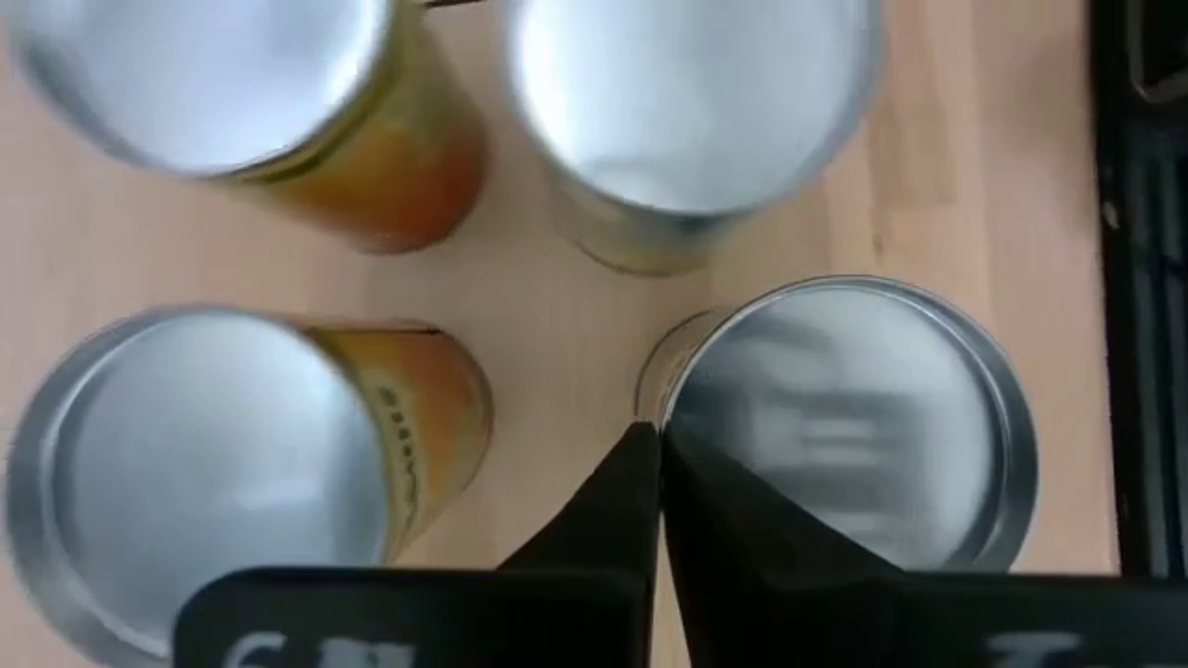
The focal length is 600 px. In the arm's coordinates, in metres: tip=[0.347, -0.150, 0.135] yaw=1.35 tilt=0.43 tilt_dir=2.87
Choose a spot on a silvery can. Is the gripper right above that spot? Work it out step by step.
Silvery can: pixel (691, 99)
Going straight down, the gripper lands at: (617, 412)
Offset right in the image ≈ 0.006 m
Offset up in the image ≈ 0.063 m
Image right, in the arm's axes = (cos(yaw), sin(yaw)) = (cos(1.35), sin(1.35)) = (0.219, 0.976)
Image up, in the arm's axes = (-sin(yaw), cos(yaw)) = (-0.976, 0.219)
Move = offset right × image right + offset up × image up = 0.006 × (0.219, 0.976) + 0.063 × (-0.976, 0.219) = (-0.060, 0.020) m
New position = tip + move = (0.347, -0.150) + (-0.060, 0.020) = (0.287, -0.130) m
Distance to move = √((-0.060)² + 0.020²) = 0.063 m
Lined up (within 0.02 m)? 0.063 ≥ 0.02, so no
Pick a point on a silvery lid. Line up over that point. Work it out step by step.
Silvery lid: pixel (195, 82)
Going straight down, the gripper lands at: (617, 412)
Offset right in the image ≈ -0.083 m
Offset up in the image ≈ 0.065 m
Image right, in the arm's axes = (cos(yaw), sin(yaw)) = (cos(1.35), sin(1.35)) = (0.219, 0.976)
Image up, in the arm's axes = (-sin(yaw), cos(yaw)) = (-0.976, 0.219)
Move = offset right × image right + offset up × image up = -0.083 × (0.219, 0.976) + 0.065 × (-0.976, 0.219) = (-0.082, -0.067) m
New position = tip + move = (0.347, -0.150) + (-0.082, -0.067) = (0.265, -0.217) m
Distance to move = √((-0.082)² + (-0.067)²) = 0.106 m
Already lined up (within 0.02 m)? 0.106 ≥ 0.02, so no
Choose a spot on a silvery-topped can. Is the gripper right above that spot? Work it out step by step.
Silvery-topped can: pixel (286, 99)
Going straight down, the gripper lands at: (617, 412)
Offset right in the image ≈ -0.066 m
Offset up in the image ≈ 0.062 m
Image right, in the arm's axes = (cos(yaw), sin(yaw)) = (cos(1.35), sin(1.35)) = (0.219, 0.976)
Image up, in the arm's axes = (-sin(yaw), cos(yaw)) = (-0.976, 0.219)
Move = offset right × image right + offset up × image up = -0.066 × (0.219, 0.976) + 0.062 × (-0.976, 0.219) = (-0.075, -0.051) m
New position = tip + move = (0.347, -0.150) + (-0.075, -0.051) = (0.272, -0.201) m
Distance to move = √((-0.075)² + (-0.051)²) = 0.091 m
Lined up (within 0.02 m)? 0.091 ≥ 0.02, so no
